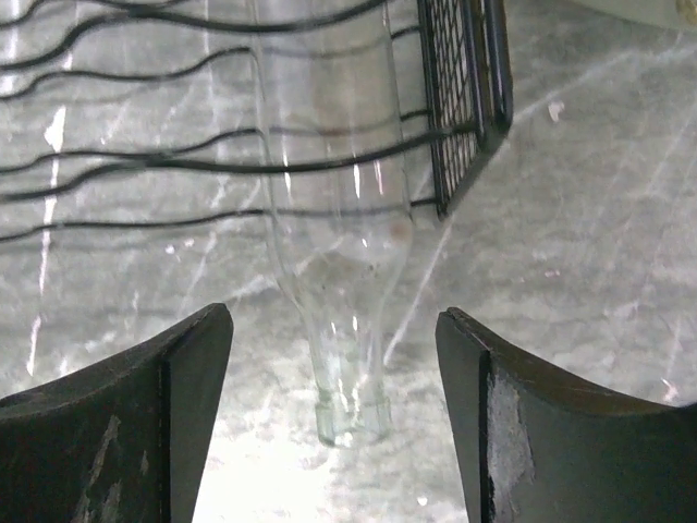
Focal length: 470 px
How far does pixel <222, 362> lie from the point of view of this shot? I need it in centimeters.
Approx. 14.1 centimeters.
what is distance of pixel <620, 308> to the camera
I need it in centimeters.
Approx. 22.8 centimeters.
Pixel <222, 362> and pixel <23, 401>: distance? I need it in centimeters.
Approx. 6.6 centimeters.
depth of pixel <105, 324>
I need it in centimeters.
Approx. 24.8 centimeters.
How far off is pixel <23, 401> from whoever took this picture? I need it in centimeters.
Approx. 7.8 centimeters.
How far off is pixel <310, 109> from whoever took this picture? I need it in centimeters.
Approx. 24.4 centimeters.
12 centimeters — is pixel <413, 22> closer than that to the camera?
No.
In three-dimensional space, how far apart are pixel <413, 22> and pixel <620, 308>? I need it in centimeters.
Approx. 17.7 centimeters.
